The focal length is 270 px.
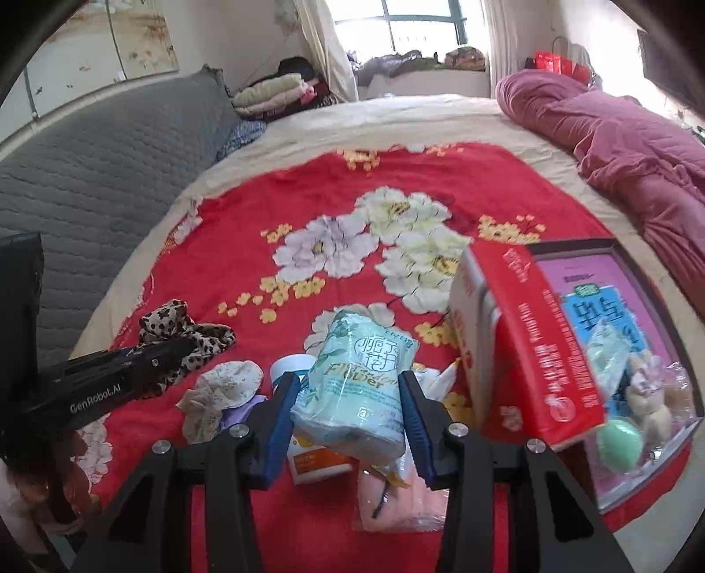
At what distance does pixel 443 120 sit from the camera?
79.6cm

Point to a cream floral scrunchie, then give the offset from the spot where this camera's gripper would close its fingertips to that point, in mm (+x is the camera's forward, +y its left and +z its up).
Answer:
[224,388], offset (98, 118, -39)

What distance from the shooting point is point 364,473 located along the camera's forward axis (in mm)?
184

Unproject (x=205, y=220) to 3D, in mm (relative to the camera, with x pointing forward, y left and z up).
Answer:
(540, 332, 203)

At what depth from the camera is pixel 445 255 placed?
0.33 metres

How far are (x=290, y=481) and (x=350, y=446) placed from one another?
135 mm

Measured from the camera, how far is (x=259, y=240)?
0.44 meters

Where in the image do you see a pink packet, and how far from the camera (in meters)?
(391, 498), 0.164 meters

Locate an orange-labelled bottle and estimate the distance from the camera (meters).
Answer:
[317,459], 0.173 meters

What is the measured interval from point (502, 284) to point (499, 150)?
557mm

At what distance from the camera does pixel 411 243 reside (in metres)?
0.35

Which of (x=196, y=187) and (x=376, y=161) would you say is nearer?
(x=376, y=161)

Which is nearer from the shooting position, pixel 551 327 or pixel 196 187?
pixel 551 327

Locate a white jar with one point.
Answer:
[290,368]

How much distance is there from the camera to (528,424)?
121 millimetres

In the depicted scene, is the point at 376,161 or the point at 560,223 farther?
the point at 376,161

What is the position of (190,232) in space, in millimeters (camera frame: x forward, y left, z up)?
(534, 370, 176)

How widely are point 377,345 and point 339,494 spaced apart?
137 mm

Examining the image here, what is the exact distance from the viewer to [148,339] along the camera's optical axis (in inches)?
6.01

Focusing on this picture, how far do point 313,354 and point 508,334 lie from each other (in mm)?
183

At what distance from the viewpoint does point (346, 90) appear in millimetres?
1709

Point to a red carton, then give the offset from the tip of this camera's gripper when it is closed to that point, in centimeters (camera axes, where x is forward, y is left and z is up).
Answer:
[520,344], offset (1.9, -10.8, 1.3)

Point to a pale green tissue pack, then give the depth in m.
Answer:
(357,383), 0.114 m
